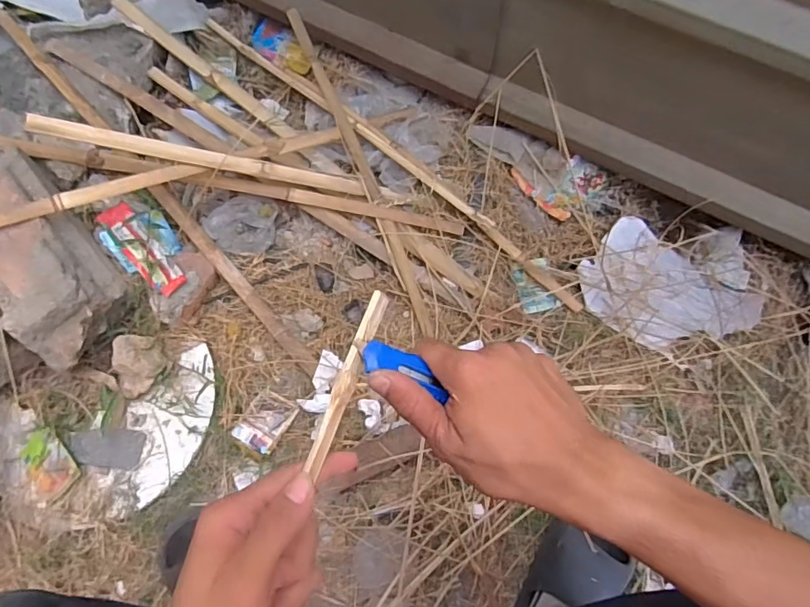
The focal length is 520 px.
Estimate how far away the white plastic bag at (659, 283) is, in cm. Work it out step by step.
Edge pixels: (581, 294), (761, 294)
Physical span ≈ 30.4 cm
Span in the image = 761 - 581 = 180 px
Distance = focal length * physical span / span in the image = 520 * 30.4 / 180 = 87.8 cm
